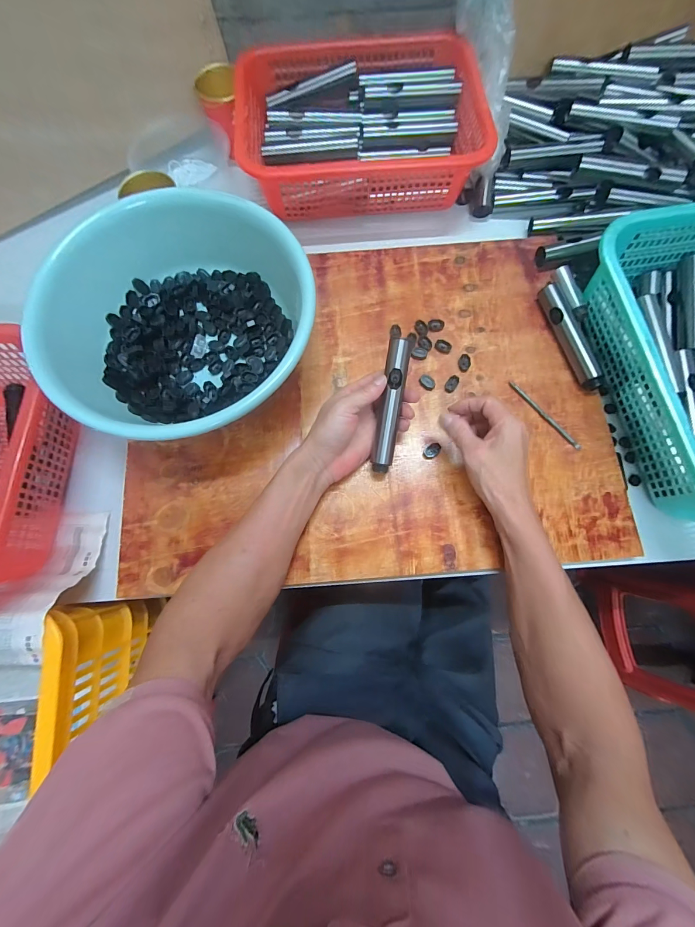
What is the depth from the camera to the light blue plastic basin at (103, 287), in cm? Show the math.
Edge pixels: (22, 314), (316, 312)
Physical size across the line of sight ≈ 35.2 cm
Apparent size = √((316 − 22)² + (314 − 312)²) = 294 px
Focal length ≈ 330 px
Distance from the camera = focal length × physical size ÷ apparent size = 330 × 35.2 ÷ 294 = 39.5 cm
